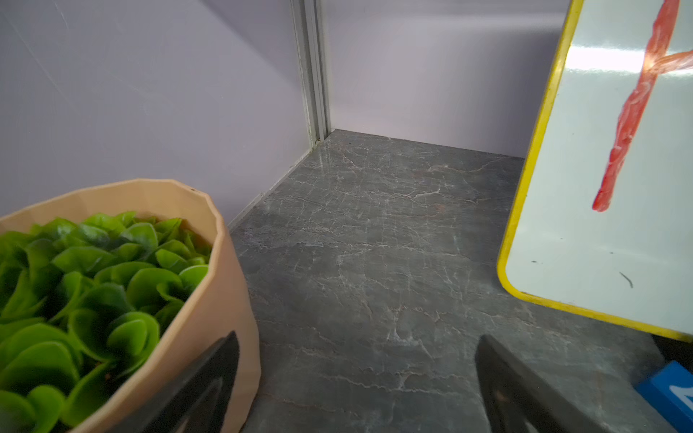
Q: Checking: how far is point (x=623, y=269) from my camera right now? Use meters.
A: Around 0.173 m
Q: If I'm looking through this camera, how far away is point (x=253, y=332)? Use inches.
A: Around 5.6 in
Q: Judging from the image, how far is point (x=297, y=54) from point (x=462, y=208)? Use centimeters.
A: Around 32.9 cm
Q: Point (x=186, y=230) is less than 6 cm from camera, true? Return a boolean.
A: False
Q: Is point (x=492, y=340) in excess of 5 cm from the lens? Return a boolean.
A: True
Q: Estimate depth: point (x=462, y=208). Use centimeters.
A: Around 30.2 cm
